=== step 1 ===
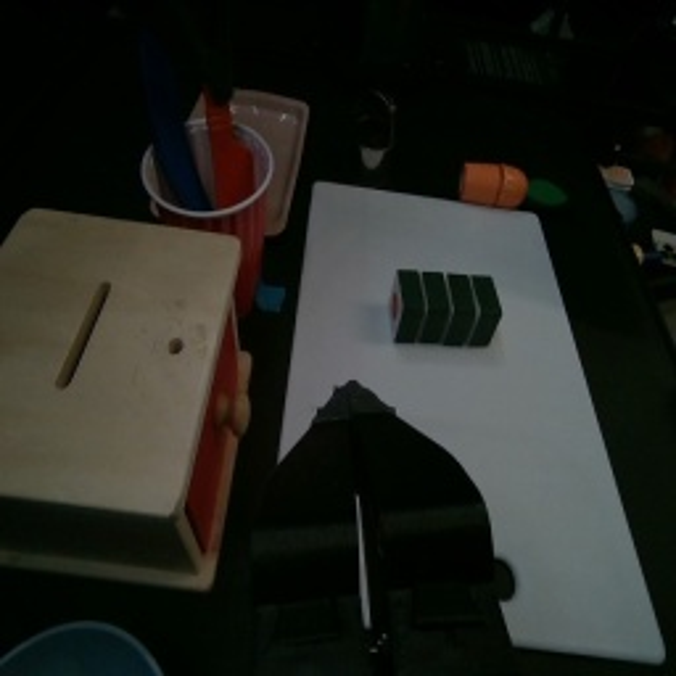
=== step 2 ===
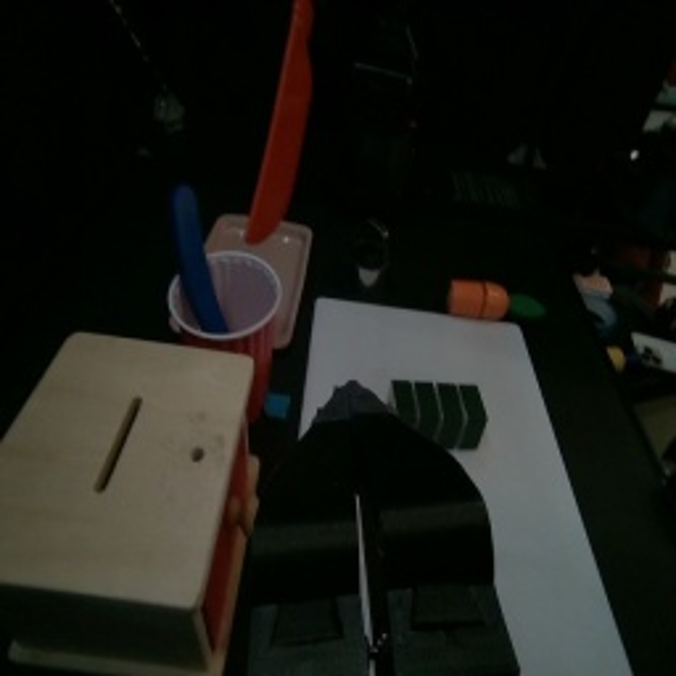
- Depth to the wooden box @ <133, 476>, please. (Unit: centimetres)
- 24.9 centimetres
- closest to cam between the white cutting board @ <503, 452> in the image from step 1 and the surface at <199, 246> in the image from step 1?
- The surface at <199, 246> in the image from step 1
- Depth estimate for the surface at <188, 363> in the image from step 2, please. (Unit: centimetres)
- 30.6 centimetres
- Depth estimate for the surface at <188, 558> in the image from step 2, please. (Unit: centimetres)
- 22.4 centimetres
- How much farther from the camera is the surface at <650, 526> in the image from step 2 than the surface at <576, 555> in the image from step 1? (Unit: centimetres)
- 8.4 centimetres
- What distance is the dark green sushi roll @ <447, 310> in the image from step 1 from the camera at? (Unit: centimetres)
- 36.3 centimetres
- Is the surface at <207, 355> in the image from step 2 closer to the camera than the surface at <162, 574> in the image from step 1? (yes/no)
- No
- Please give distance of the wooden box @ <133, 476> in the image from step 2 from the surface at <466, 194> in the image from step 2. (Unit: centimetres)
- 69.5 centimetres
